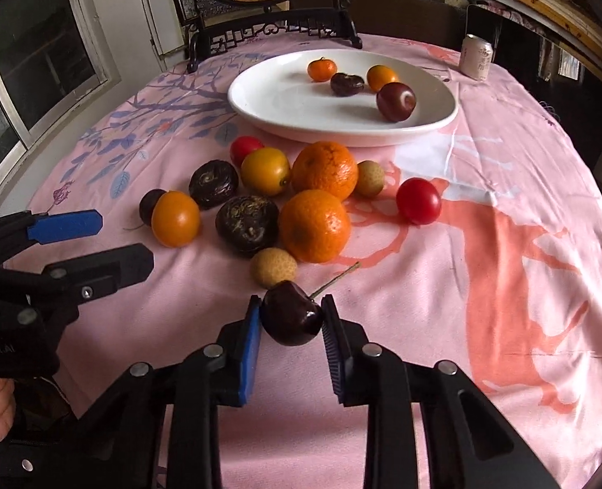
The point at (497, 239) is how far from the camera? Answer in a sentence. It's roughly 142 mm from the lens.
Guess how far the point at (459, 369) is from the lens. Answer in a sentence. It's roughly 65 mm from the lens.
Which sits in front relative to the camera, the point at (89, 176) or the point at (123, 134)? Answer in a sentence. The point at (89, 176) is closest.
